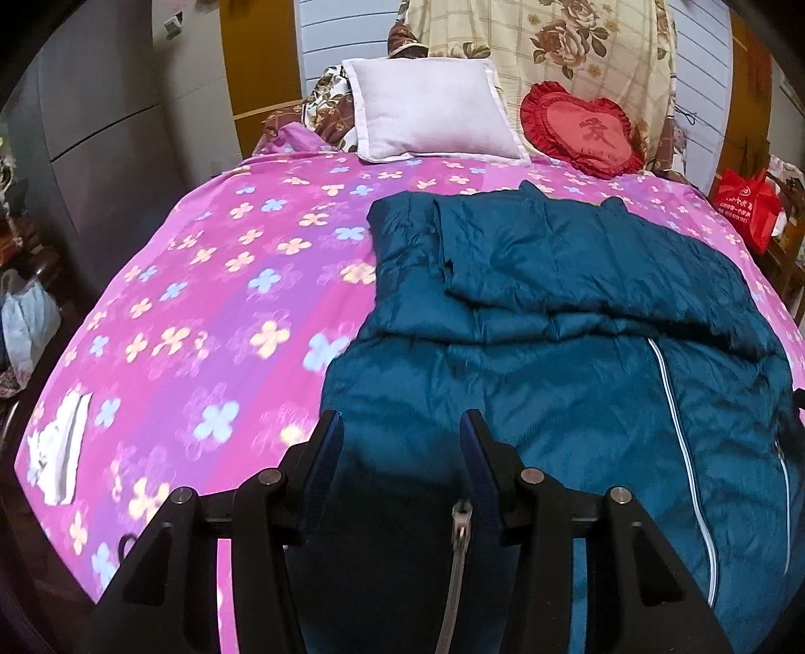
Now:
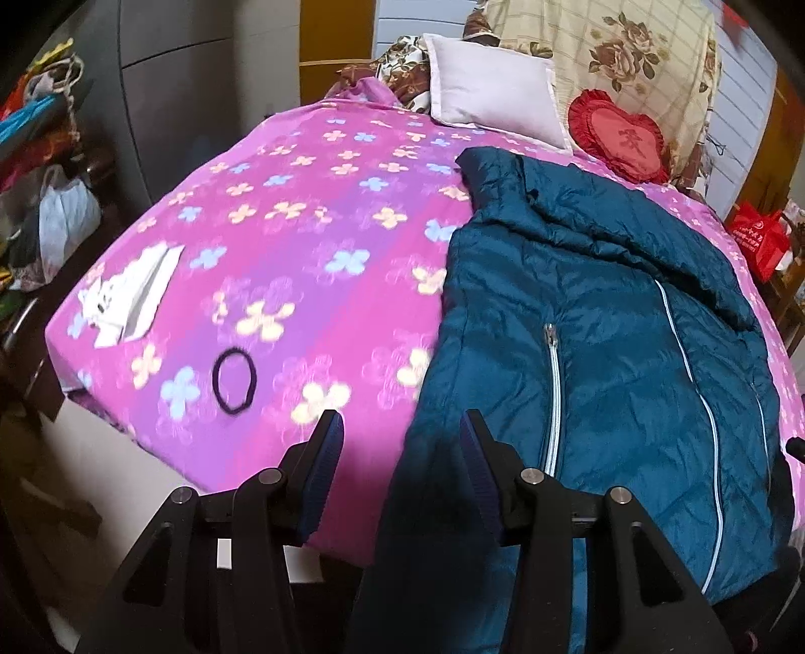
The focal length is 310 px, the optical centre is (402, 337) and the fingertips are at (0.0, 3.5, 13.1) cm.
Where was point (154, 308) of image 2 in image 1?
[74, 471]
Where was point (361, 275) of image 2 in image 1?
[226, 445]
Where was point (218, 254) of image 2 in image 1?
[114, 408]
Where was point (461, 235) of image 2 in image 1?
[337, 371]
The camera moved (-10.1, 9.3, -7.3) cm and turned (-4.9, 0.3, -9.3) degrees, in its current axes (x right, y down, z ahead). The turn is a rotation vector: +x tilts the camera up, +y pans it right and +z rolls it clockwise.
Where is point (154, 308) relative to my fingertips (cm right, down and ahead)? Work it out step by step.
Match in image 1: (74, 471)
Lens distortion: too large to triangulate
Depth by eye ≈ 22.3 cm
Right of the camera ≈ -23.6 cm
Down from the camera ≈ -2.8 cm
Offset = (right, down, depth) - fingertips = (-23.6, -2.8, 22.3) - (0.0, 3.5, 13.1) = (-23.6, -6.3, 9.2) cm
Would the fingertips close on that exact spot? no
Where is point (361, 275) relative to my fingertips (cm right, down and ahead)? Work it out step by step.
Match in image 1: (226, 445)
Lens distortion: too large to triangulate
Depth by eye ≈ 26.5 cm
Right of the camera = (x - centre x) * depth / focal length = (361 - 402) * 26.5 / 310 = -3.5 cm
Down from the camera = (y - centre y) * depth / focal length = (275 - 337) * 26.5 / 310 = -5.3 cm
Offset = (right, down, depth) - fingertips = (-3.5, -5.3, 26.5) - (0.0, 3.5, 13.1) = (-3.5, -8.8, 13.4) cm
Would the fingertips close on that exact spot? no
